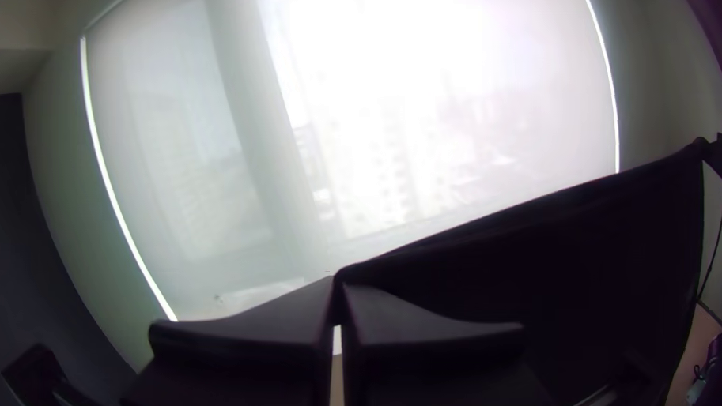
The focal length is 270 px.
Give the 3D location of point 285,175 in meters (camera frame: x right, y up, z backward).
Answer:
(-0.192, 0.070, -0.674)

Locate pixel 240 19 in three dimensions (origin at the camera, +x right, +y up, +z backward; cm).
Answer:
(-30.4, 49.5, -55.2)

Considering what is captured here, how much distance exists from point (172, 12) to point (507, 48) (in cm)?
98.7

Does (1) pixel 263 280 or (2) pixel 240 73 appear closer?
(2) pixel 240 73

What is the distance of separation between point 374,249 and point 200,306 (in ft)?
2.005

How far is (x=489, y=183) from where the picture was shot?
2.401 ft

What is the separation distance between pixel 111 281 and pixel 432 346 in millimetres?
1141

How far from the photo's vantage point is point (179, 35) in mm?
535

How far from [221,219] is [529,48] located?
105.8 cm

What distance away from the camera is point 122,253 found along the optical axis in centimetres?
65.7

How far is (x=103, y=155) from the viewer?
0.591 metres

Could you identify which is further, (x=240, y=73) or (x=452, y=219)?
(x=452, y=219)

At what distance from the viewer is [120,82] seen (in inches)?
21.28

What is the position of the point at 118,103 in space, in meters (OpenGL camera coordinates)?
(-0.750, 0.328, -0.558)

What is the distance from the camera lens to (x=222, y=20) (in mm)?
545

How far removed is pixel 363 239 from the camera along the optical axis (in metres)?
0.738

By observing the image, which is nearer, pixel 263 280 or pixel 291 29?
pixel 291 29

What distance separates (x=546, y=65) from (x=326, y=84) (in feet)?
2.301

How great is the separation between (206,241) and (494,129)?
0.891 m

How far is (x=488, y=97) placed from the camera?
0.665 meters

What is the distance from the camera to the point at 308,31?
1.914 feet
